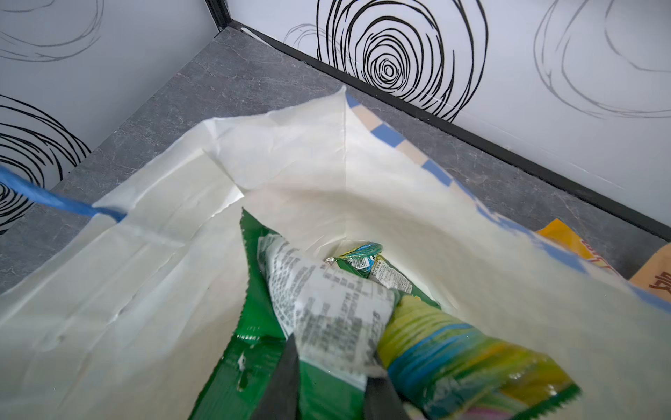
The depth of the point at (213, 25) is 57 centimetres.
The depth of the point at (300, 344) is 8 centimetres.
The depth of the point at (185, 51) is 55 centimetres.
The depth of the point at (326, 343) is 8 centimetres.
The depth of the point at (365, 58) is 45 centimetres.
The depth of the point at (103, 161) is 43 centimetres.
